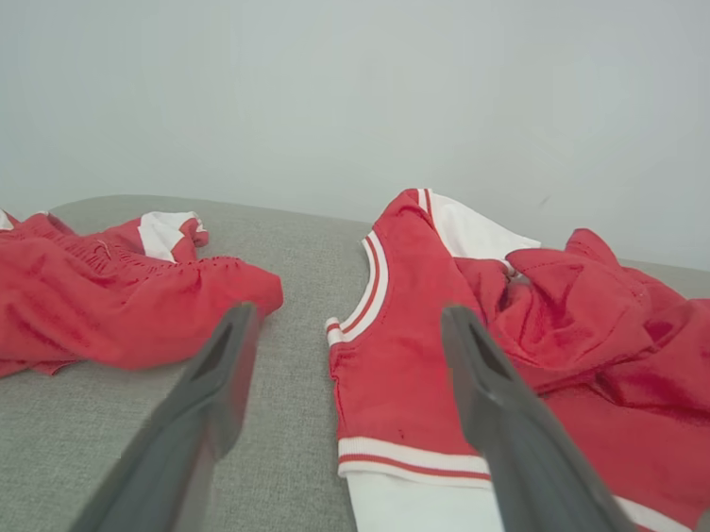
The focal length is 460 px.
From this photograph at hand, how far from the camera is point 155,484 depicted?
62 mm

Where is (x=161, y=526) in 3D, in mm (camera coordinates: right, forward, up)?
(-26, 58, -36)

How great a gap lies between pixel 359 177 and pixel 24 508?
548mm

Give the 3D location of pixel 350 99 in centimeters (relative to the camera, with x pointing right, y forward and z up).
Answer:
(-0.6, 60.9, 21.6)

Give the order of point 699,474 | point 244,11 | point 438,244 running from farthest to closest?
1. point 244,11
2. point 438,244
3. point 699,474

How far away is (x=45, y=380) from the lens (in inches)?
9.23

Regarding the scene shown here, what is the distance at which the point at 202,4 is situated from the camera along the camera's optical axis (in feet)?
1.84

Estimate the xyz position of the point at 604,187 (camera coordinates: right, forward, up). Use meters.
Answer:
(0.350, 0.657, 0.110)

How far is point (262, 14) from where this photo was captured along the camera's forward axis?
1.863 ft

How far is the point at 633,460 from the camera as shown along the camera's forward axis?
22.1 centimetres

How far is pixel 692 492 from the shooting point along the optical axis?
209 millimetres

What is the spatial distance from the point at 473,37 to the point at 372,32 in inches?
4.85

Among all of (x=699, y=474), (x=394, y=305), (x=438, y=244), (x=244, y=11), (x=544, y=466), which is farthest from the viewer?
(x=244, y=11)

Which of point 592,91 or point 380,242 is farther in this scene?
point 592,91

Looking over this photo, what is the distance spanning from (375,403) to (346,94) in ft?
1.56

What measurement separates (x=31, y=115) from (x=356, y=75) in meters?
0.45

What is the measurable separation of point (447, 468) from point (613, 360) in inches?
4.43

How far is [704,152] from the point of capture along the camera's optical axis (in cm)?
63.4

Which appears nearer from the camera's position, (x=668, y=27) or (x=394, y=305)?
(x=394, y=305)

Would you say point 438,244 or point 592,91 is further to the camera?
point 592,91

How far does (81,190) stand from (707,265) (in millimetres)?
951

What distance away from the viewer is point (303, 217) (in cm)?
48.7

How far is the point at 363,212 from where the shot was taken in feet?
2.20
